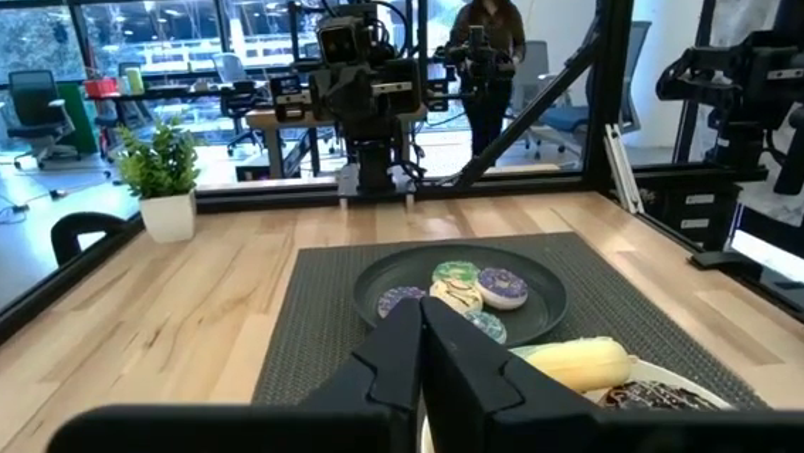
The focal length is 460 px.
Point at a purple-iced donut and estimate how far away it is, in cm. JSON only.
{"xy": [501, 286], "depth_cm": 42.9}
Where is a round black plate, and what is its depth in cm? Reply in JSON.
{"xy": [400, 270], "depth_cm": 49.0}
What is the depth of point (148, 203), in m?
0.614
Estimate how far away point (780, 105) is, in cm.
66.2
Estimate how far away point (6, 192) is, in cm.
390.7
